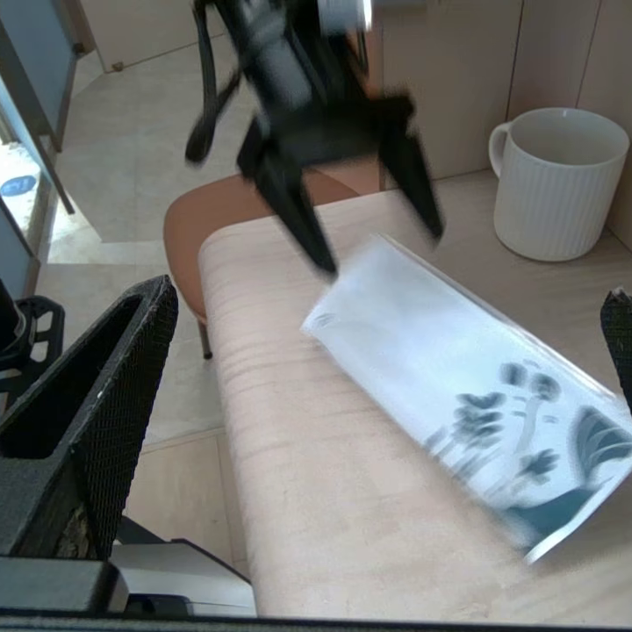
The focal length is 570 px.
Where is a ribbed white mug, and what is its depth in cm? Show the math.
Position in the image: (556, 183)
Opposite edges: (523, 257), (571, 107)
Size in the image = √((571 - 523)² + (257 - 107)²) = 157 px
Real size ≈ 12.8 cm
Distance = focal length · real size / size in the image = 570 · 12.8 / 157 = 46.5 cm
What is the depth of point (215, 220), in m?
1.033
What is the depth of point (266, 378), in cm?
41.5
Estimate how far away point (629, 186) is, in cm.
46.6
